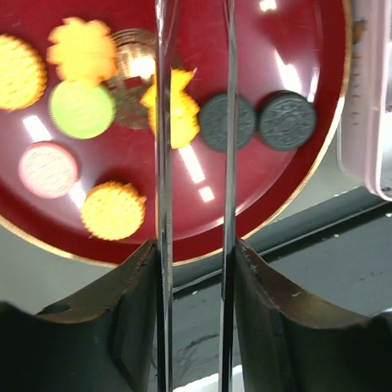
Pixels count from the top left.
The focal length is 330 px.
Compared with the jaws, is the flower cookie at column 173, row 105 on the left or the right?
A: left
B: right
A: left
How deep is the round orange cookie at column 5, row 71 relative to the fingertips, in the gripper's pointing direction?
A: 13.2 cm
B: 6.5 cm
A: 13.2 cm
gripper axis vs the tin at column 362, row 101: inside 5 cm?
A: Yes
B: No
B: No
